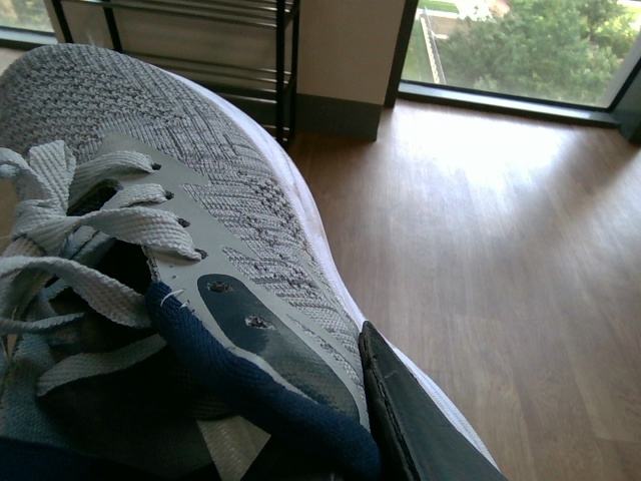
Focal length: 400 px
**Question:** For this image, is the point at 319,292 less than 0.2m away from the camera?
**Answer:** yes

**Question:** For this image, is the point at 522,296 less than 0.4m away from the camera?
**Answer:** no

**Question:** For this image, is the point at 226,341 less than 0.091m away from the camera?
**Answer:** yes

